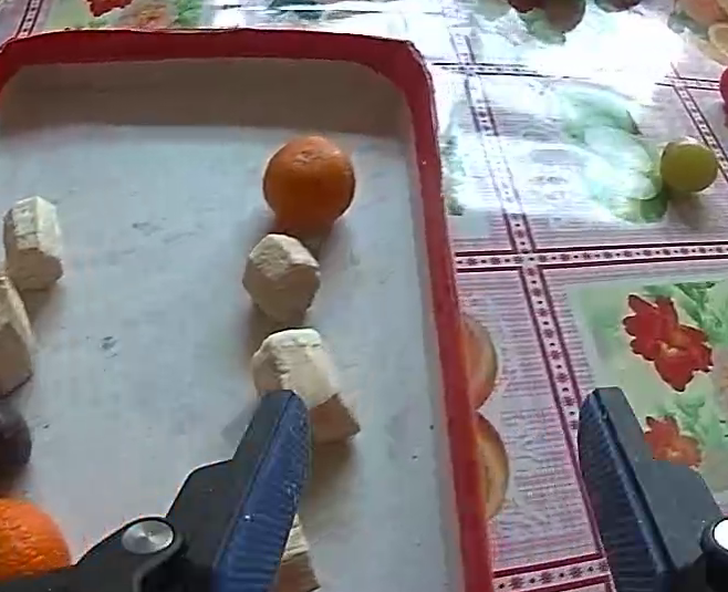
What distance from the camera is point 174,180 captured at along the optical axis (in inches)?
10.68

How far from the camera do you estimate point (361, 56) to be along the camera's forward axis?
0.30 metres

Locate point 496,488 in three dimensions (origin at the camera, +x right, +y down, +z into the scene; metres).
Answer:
(0.040, 0.061, 0.206)

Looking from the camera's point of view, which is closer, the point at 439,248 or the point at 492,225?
the point at 439,248

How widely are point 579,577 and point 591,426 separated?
0.362ft

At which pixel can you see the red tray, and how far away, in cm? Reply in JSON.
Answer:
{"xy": [454, 345], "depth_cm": 21.0}

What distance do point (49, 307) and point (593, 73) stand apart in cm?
29.0

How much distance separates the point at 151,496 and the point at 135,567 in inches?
5.15

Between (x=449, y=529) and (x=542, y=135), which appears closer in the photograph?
(x=449, y=529)

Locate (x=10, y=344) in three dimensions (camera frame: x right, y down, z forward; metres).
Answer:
(-0.115, 0.018, 0.201)

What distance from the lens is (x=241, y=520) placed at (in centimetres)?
8.6

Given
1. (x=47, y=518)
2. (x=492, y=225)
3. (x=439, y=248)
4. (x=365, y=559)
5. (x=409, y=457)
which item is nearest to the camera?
(x=47, y=518)

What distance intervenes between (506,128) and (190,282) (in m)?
0.16

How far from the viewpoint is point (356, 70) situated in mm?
301

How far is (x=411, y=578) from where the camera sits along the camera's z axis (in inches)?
7.38

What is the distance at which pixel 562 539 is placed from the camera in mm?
196

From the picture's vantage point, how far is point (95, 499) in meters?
0.19

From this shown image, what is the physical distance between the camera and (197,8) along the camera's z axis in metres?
0.35
